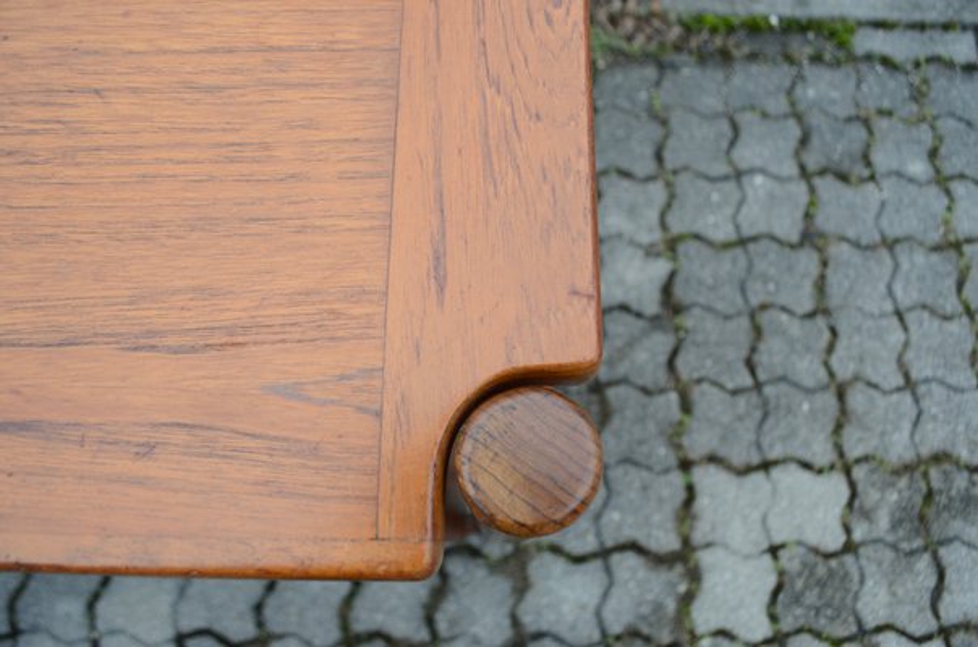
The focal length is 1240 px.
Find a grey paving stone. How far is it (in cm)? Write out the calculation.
Location: (729, 605)
Edges: (726, 549), (742, 639)
Size in the image = √((742 - 726)² + (639 - 549)²) = 91 px
Actual size ≈ 11.5 cm
Depth = focal length × actual size / size in the image = 1240 × 11.5 / 91 = 156.7 cm
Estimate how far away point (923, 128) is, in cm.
174.0
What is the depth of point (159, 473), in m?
1.035
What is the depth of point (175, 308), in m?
1.072
